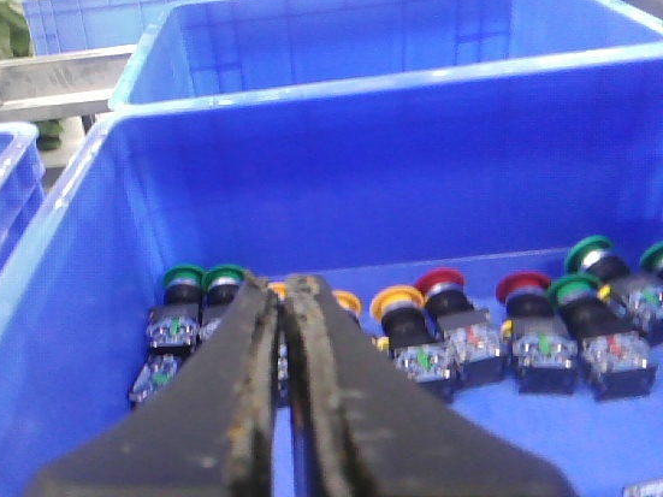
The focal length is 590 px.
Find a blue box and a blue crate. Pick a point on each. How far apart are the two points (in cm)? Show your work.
Blue box: at (262, 46), depth ~ 72.2 cm
Blue crate: at (113, 18), depth ~ 140.8 cm
Difference across the image ~ 43.4 cm
Depth difference = 140.8 - 72.2 = 68.6 cm
Straight-line distance = sqrt(difference across the image**2 + depth difference**2) = sqrt(43.4**2 + 68.6**2) = 81.2 cm
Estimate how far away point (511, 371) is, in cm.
38.1
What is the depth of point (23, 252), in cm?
28.3
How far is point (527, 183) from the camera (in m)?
0.45
